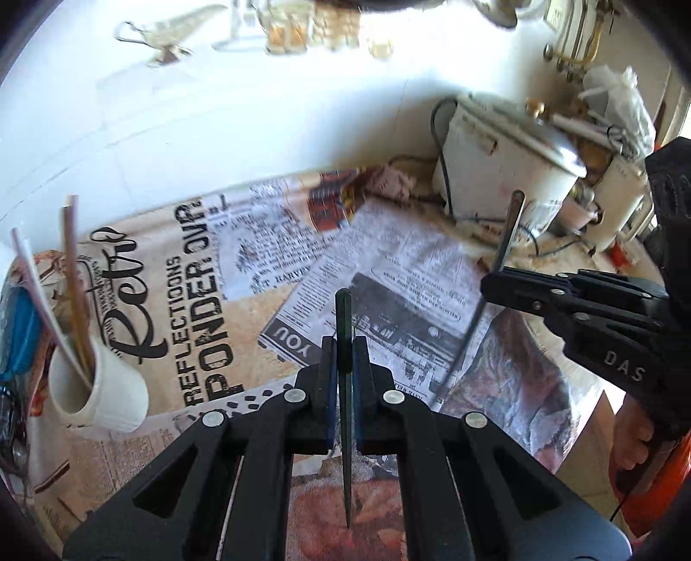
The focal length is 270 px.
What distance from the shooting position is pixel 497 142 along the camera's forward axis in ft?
0.926

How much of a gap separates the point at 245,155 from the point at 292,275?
0.185m

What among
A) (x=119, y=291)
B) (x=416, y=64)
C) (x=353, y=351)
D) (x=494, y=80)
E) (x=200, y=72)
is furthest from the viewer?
(x=494, y=80)

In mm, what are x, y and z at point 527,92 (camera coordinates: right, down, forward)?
(450, -462, 419)

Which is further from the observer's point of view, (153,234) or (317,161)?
(317,161)

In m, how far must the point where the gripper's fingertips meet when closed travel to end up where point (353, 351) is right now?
0.026

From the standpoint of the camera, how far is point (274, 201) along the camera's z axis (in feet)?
1.308

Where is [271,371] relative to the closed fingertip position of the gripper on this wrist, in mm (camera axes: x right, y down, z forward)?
(-76, 61, 121)

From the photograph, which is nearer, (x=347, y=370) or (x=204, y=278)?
(x=347, y=370)

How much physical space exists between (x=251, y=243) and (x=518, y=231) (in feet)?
1.318

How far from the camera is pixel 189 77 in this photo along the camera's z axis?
0.652 feet

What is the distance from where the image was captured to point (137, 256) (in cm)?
30.6

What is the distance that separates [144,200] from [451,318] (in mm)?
451

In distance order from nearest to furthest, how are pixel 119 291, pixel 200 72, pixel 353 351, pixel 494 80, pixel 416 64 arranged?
1. pixel 353 351
2. pixel 200 72
3. pixel 119 291
4. pixel 416 64
5. pixel 494 80

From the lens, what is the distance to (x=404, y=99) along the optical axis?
35.5 cm

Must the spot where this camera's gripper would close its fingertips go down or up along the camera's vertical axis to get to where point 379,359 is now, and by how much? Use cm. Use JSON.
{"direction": "down", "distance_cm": 5.2}

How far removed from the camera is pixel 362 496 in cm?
18.6

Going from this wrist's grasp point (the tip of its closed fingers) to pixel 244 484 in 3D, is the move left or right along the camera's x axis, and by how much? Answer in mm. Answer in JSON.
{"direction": "left", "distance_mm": 22}

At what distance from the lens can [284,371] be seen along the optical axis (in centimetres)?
25.4

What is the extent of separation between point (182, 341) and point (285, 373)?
124 millimetres

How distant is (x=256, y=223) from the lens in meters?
0.373

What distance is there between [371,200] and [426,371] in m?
0.294

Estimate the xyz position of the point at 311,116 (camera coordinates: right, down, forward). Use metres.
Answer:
(-0.048, -0.227, 0.322)

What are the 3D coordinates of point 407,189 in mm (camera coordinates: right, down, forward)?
(98, -143, 402)

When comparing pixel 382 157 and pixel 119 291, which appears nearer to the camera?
pixel 119 291

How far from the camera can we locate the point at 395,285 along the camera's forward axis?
33.2cm

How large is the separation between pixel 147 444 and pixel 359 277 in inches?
12.69
